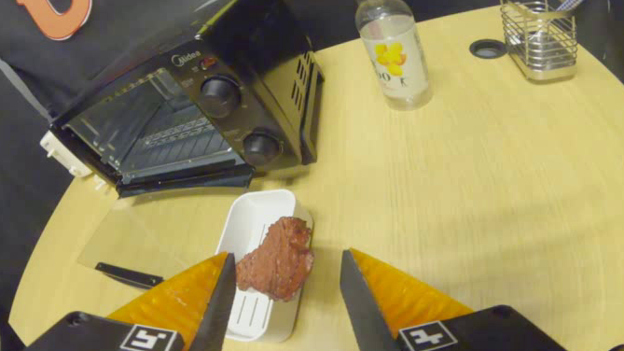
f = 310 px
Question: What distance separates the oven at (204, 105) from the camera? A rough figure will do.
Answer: 23 centimeters

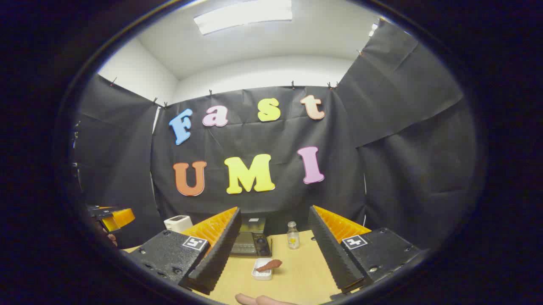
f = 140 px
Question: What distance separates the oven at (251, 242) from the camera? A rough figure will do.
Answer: 47 centimeters

